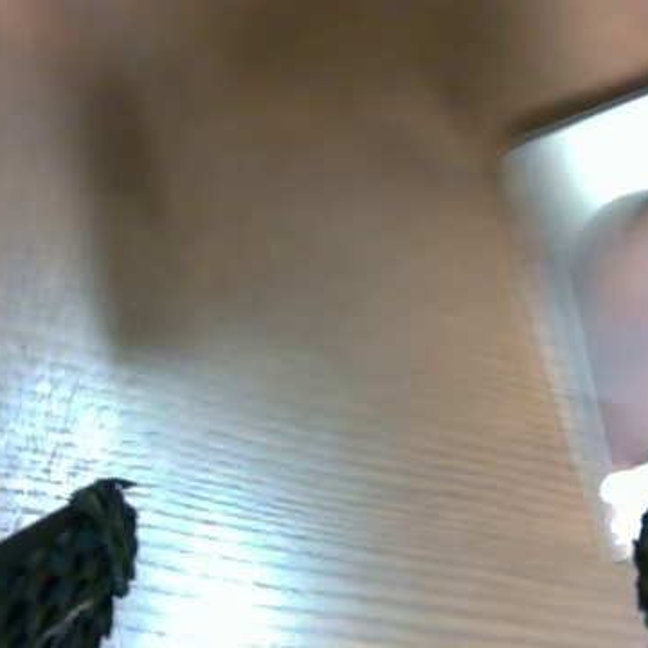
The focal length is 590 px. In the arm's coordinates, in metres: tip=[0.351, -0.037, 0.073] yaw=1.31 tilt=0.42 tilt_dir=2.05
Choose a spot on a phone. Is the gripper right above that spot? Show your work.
Phone: pixel (627, 177)
Going straight down, the gripper lands at: (296, 393)
Gap right in the image ≈ 0.100 m
Gap up in the image ≈ 0.063 m
Image right, in the arm's axes = (cos(yaw), sin(yaw)) = (cos(1.31), sin(1.31)) = (0.258, 0.966)
Image up, in the arm's axes = (-sin(yaw), cos(yaw)) = (-0.966, 0.258)
Move = gap right × image right + gap up × image up = 0.100 × (0.258, 0.966) + 0.063 × (-0.966, 0.258) = (-0.035, 0.113) m
Goal = tip + move = (0.351, -0.037) + (-0.035, 0.113) = (0.316, 0.076) m
Distance to move = √((-0.035)² + 0.113²) = 0.118 m
Lined up (within 0.02 m)? 0.118 ≥ 0.02, so no
